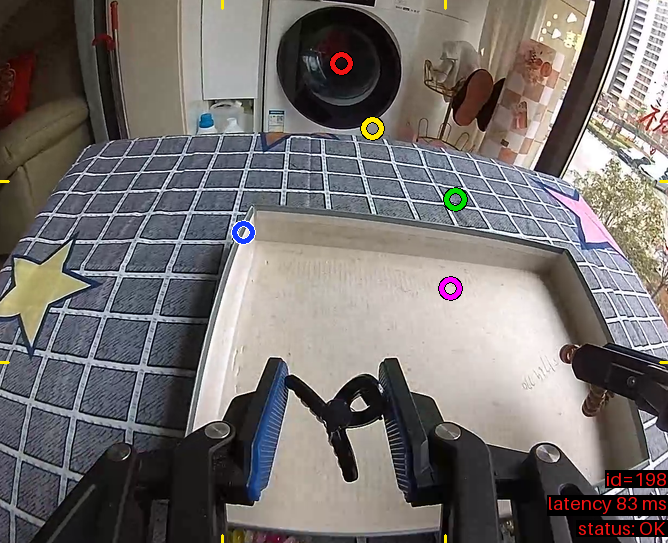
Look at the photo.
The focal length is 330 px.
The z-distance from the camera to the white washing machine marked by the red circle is 106.7 cm.
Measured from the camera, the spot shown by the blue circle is 23.2 cm away.
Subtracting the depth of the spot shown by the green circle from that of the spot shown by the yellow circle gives 101.4 cm.
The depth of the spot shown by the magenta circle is 25.4 cm.
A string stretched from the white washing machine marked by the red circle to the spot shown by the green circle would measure 99.3 cm.
